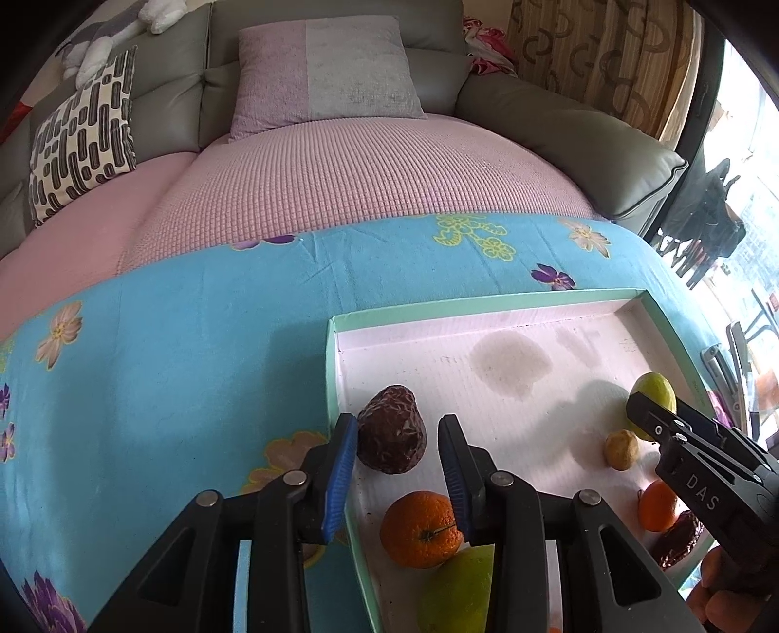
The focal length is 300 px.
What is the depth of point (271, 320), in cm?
18.9
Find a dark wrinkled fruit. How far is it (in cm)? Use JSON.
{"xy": [390, 427], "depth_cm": 12.5}
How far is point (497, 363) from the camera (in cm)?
18.3
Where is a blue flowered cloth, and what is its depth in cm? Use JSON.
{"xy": [176, 379], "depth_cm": 15.6}
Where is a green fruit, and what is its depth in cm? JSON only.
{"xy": [455, 596], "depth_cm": 8.2}
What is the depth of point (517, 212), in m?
0.331
